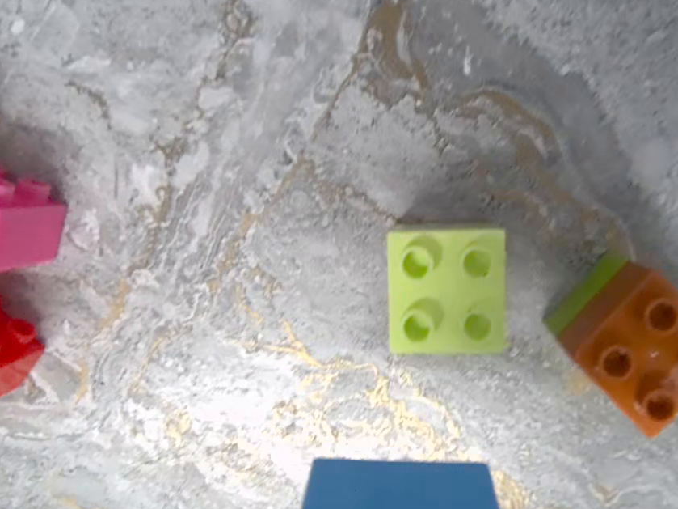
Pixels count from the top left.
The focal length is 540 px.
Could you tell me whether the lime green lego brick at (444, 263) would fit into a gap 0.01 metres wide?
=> nope
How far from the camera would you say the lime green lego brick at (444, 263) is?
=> 0.145 metres
